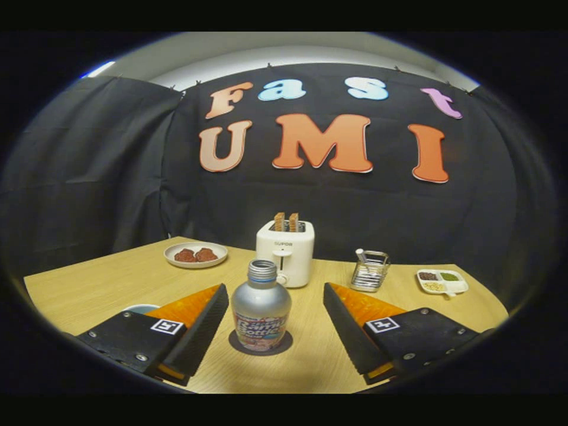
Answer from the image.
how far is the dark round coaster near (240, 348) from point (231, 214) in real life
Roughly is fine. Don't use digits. seven hundred three millimetres
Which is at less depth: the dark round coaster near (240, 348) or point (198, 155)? the dark round coaster near (240, 348)
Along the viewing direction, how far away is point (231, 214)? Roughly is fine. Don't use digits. eight hundred seventy millimetres
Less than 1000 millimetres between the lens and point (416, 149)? yes
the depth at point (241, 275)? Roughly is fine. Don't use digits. five hundred thirteen millimetres
